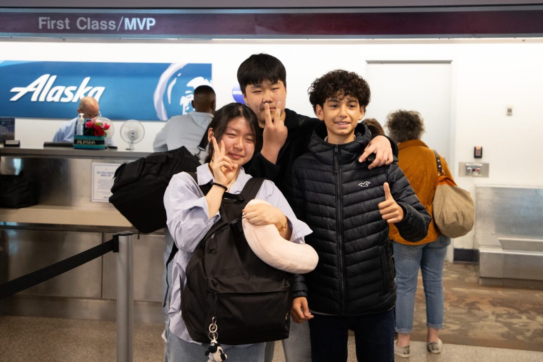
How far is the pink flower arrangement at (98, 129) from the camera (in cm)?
445.3
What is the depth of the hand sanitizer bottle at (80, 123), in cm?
479.3
